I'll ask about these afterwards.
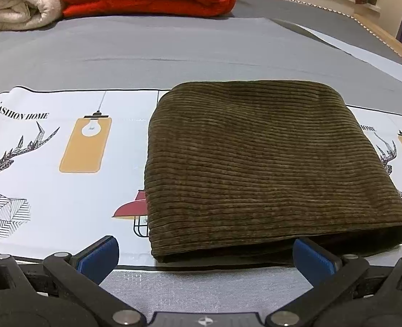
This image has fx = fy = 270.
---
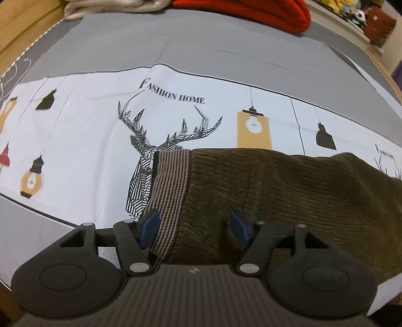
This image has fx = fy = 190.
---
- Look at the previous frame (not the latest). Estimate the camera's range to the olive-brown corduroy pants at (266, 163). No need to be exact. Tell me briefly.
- I'd estimate 279 millimetres.
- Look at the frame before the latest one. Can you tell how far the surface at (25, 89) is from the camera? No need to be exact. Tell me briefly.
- Somewhere near 418 millimetres.
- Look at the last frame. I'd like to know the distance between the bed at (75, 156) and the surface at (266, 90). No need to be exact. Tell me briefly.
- That's roughly 374 millimetres.
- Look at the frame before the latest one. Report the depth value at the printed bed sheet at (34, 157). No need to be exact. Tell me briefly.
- Roughly 322 millimetres.
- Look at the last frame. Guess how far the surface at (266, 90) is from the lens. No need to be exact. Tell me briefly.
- 343 millimetres, roughly.
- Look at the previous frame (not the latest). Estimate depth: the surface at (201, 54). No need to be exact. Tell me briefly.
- The surface at (201, 54) sits about 568 millimetres away.
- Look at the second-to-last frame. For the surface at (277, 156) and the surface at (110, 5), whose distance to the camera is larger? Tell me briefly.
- The surface at (110, 5).
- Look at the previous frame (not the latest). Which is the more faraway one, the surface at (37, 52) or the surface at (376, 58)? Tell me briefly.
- Looks like the surface at (376, 58).
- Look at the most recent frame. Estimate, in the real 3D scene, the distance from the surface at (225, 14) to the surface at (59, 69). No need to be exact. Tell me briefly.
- I'd say 607 millimetres.
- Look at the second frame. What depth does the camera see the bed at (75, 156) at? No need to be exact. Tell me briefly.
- That's 245 millimetres.
